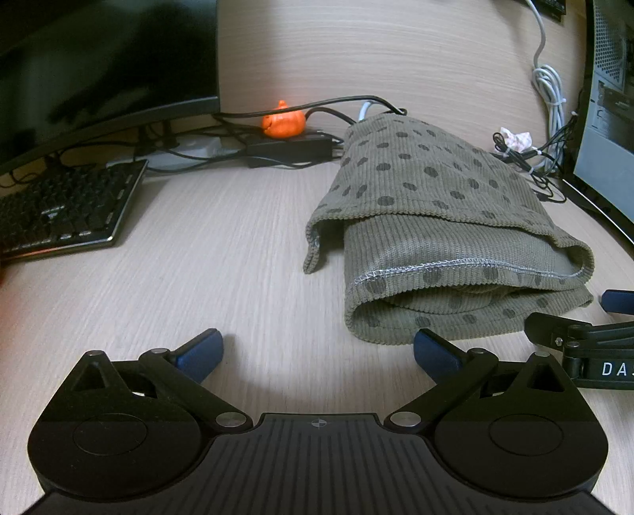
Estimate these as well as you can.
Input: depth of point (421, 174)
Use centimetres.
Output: 17.2
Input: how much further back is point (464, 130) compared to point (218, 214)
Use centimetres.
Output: 11.6
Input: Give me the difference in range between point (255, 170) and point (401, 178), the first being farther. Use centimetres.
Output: 17.7
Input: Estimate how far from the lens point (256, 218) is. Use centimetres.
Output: 25.5
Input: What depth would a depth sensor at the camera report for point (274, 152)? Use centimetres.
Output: 34.7
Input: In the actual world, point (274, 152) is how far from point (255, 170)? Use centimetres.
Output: 3.3
